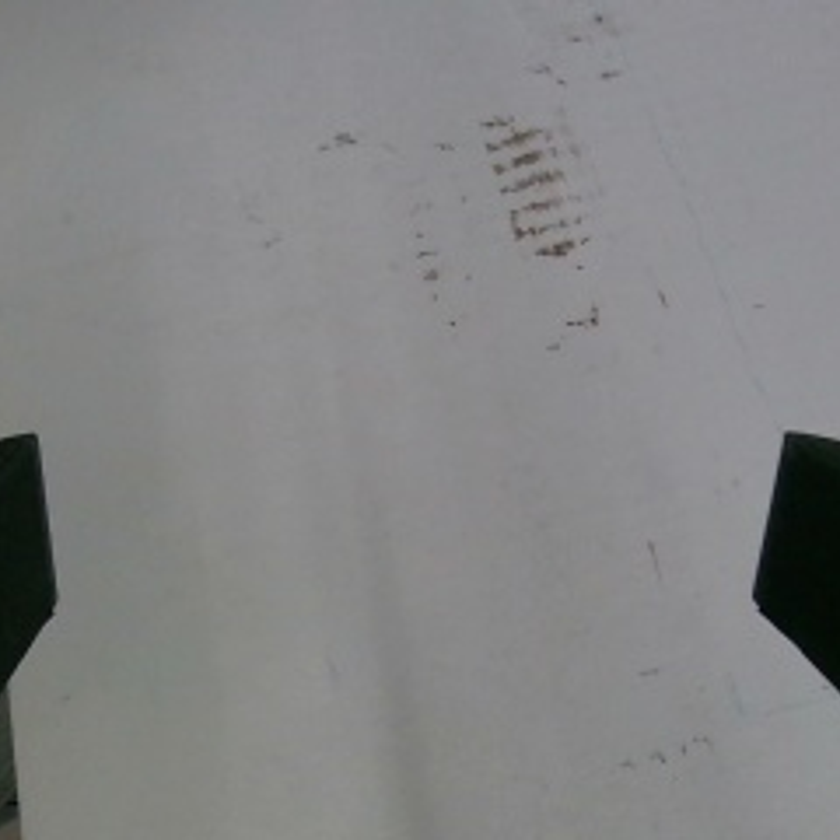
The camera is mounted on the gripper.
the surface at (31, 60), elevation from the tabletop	0cm.
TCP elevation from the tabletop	17cm.
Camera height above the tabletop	28cm.
